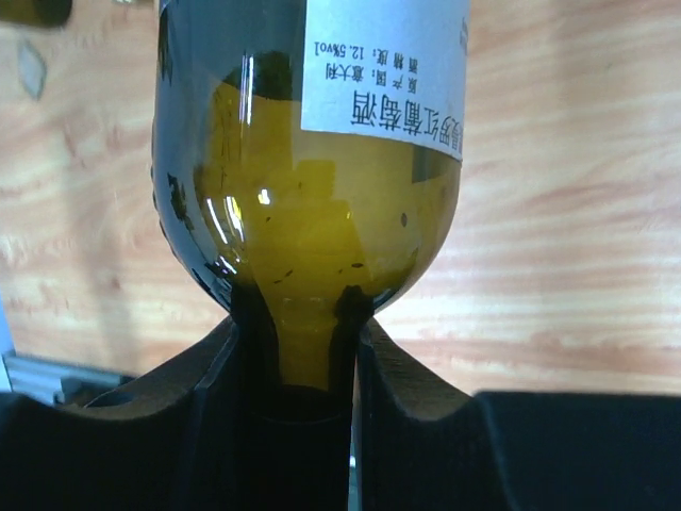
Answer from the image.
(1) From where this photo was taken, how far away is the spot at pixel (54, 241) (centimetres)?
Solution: Roughly 58.1cm.
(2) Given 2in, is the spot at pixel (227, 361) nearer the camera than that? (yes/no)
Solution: No.
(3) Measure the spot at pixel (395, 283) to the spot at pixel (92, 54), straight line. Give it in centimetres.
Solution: I get 48.6cm.
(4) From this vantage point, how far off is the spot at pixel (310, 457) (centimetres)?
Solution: Estimated at 11.3cm.
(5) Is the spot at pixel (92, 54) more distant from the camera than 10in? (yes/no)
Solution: Yes.
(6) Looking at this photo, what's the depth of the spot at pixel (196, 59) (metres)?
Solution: Its depth is about 0.096m.
